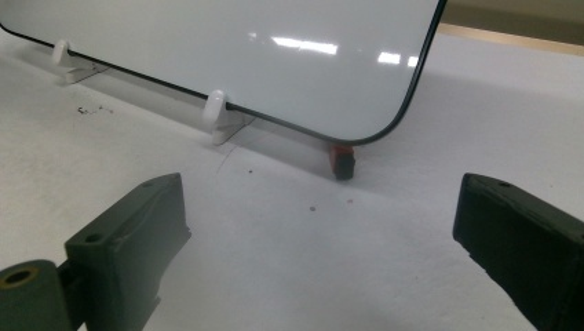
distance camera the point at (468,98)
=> ~24.5 centimeters
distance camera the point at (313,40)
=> ~16.7 centimeters
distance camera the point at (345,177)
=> ~17.9 centimeters
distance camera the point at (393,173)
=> ~18.7 centimeters
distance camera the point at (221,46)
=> ~19.0 centimeters
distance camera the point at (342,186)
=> ~17.9 centimeters
